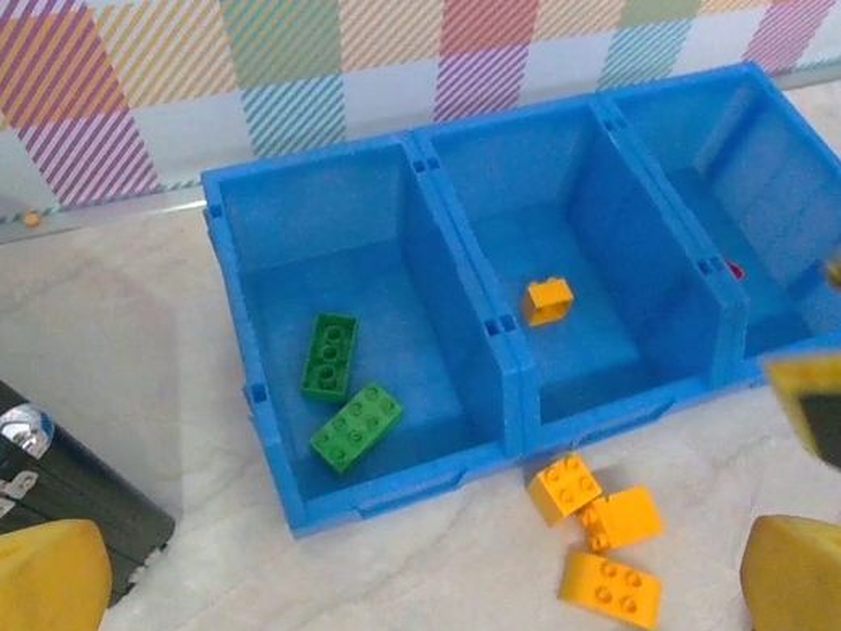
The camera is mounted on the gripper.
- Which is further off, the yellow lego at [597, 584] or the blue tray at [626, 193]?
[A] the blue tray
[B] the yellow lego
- A
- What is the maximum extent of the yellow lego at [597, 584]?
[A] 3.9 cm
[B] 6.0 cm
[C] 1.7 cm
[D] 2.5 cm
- B
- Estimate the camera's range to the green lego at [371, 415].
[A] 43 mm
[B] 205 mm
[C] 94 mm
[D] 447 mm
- D
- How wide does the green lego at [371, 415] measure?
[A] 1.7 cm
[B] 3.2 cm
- B
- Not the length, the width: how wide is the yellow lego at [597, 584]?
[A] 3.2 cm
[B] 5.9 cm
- A
